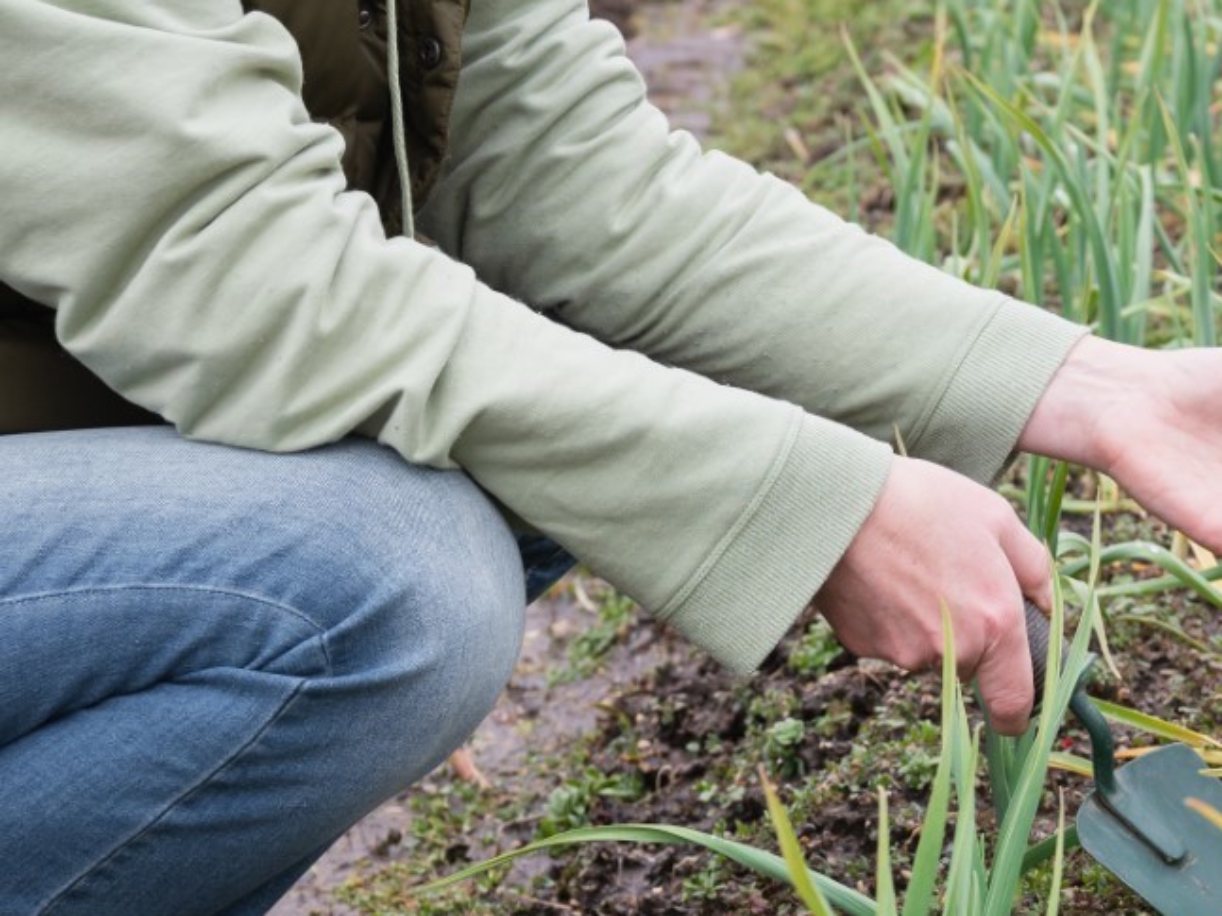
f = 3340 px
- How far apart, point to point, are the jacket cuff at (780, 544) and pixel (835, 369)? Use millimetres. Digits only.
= 233
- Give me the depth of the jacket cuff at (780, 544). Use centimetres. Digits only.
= 148.0
